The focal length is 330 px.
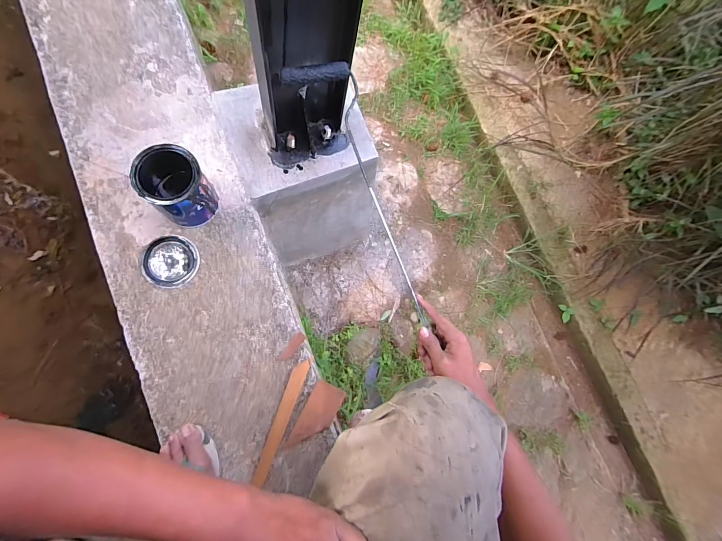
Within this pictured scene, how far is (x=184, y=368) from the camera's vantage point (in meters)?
0.63

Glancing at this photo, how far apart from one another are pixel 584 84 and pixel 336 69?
1.68 metres

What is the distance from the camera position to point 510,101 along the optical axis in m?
1.61

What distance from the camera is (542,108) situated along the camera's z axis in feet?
5.01

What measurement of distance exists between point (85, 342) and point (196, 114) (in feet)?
3.49

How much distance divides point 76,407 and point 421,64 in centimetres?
199.4

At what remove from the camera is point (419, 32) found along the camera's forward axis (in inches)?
61.39

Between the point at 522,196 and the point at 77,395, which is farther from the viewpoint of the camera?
the point at 522,196

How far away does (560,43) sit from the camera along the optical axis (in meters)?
1.56

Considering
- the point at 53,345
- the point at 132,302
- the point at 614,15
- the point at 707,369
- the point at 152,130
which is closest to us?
the point at 132,302

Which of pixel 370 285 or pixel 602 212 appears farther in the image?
pixel 602 212

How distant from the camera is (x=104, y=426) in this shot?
1.25m

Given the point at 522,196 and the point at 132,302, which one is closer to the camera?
the point at 132,302

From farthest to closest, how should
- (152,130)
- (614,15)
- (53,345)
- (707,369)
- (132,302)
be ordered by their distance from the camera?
(707,369) → (614,15) → (53,345) → (152,130) → (132,302)

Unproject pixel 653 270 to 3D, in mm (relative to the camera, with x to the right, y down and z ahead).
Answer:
(1273, -1, 1458)

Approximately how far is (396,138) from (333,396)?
3.982 ft

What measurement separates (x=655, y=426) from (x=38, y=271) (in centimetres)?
266.7

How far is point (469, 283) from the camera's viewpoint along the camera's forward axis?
1.43 meters

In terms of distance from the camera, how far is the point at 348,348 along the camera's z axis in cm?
125.0

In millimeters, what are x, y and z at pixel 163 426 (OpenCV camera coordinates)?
(-355, 282, 602)

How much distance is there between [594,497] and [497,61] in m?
2.04

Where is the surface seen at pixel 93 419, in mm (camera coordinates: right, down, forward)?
(-1002, 560, 1252)

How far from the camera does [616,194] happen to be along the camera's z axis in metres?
1.63
